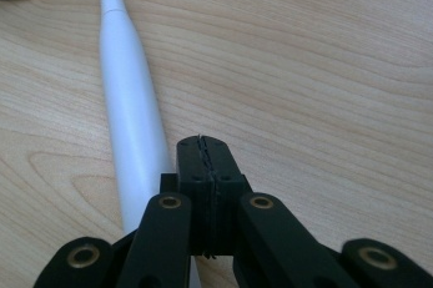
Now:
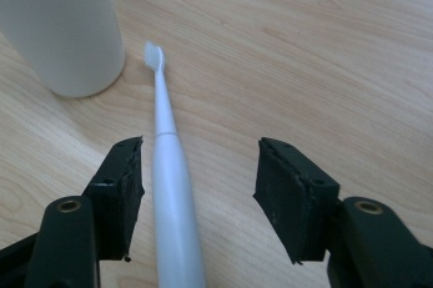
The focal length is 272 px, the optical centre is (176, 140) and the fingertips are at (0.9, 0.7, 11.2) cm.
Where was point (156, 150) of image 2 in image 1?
[103, 28]
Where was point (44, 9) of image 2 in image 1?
out of view
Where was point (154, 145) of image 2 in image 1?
[100, 25]
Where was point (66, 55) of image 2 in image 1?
out of view
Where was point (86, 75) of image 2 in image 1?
out of view
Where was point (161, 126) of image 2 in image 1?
[107, 3]
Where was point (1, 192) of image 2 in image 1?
out of view
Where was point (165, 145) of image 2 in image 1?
[113, 22]
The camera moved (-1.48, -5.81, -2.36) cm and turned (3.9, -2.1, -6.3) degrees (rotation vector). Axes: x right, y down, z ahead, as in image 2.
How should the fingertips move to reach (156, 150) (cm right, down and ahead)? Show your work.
Same point in image 1: (103, 28)
Lens distortion: small
With the camera's turn undone = (103, 28) rotated by (-3.9, 2.1, 6.3) degrees = (127, 43)
Shift in y = 43 − 150 = -107 px
Pixels from centre = 43 − 140 = -97 px
Depth = (focal length × move down − pixels from centre × move ahead) / shift = (272 × (-5.81) − (-97) × (-2.36)) / (-107) = (-1580.32 − 228.92) / (-107) = -1809.24 / (-107) = 16.9 cm
Right of the camera = (x − centre x) × depth / focal length = (156 − 176) × 16.9 / 272 = -1.2 cm
Down from the camera = (y − centre y) × depth / focal length = (150 − 140) × 16.9 / 272 = 0.6 cm
Offset = (right, down, depth) − fingertips = (-1.2, 0.6, 16.9) − (0.9, 0.7, 11.2) = (-2.1, -0.1, 5.7) cm
Is that point where the fingertips would close? no
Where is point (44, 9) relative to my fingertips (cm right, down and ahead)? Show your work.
Same point in image 1: out of view, so can't triangulate
Depth by eye ≈ 13.6 cm
Right of the camera = (x − centre x) × depth / focal length = (44 − 176) × 13.6 / 272 = -6.6 cm
Down from the camera = (y − centre y) × depth / focal length = (9 − 140) × 13.6 / 272 = -6.5 cm
Offset = (right, down, depth) − fingertips = (-6.6, -6.5, 13.6) − (0.9, 0.7, 11.2) = (-7.5, -7.2, 2.4) cm
Is that point where the fingertips would close? no
